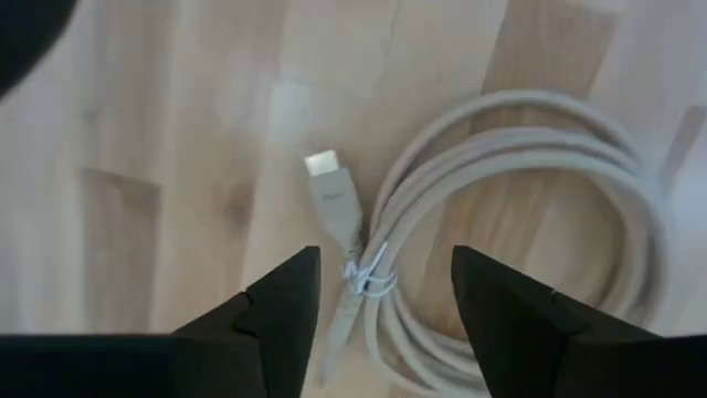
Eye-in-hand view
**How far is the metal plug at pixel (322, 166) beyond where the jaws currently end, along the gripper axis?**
Approx. 62 millimeters

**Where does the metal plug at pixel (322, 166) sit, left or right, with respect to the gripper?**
Left

